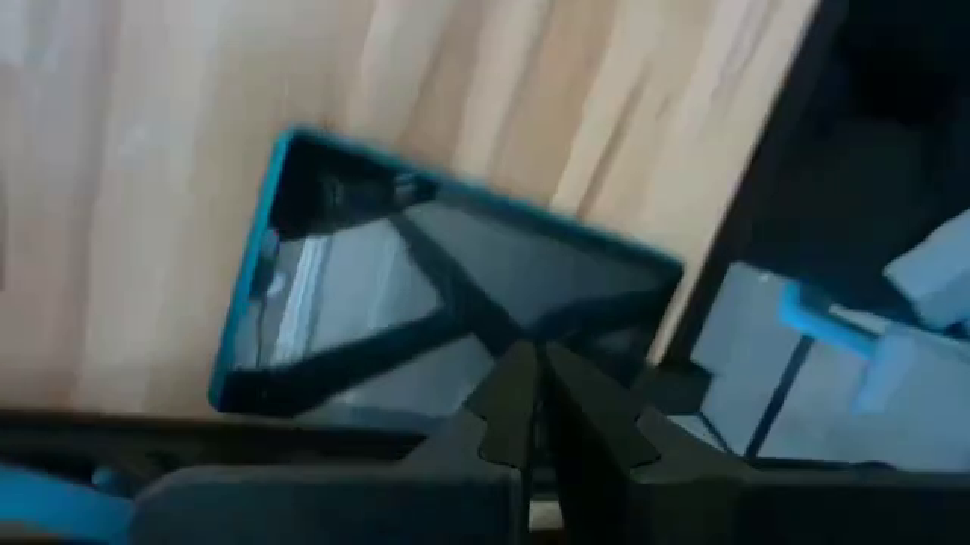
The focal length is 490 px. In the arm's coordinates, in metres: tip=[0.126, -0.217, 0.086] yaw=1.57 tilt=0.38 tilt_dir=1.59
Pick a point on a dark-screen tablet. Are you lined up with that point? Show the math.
Dark-screen tablet: pixel (440, 288)
Going straight down, the gripper lands at: (418, 245)
Offset right in the picture ≈ 0.008 m
Offset up in the picture ≈ -0.020 m
Picture right, in the arm's axes = (cos(yaw), sin(yaw)) = (cos(1.57), sin(1.57)) = (0.001, 1.000)
Picture up, in the arm's axes = (-sin(yaw), cos(yaw)) = (-1.000, 0.001)
Move = offset right · picture right + offset up · picture up = 0.008 · (0.001, 1.000) + (-0.020) · (-1.000, 0.001) = (0.020, 0.008) m
Target = tip + move = (0.126, -0.217) + (0.020, 0.008) = (0.146, -0.209) m
Length of the move = √(0.020² + 0.008²) = 0.022 m
Lined up (within 0.02 m)? 0.022 ≥ 0.02, so no
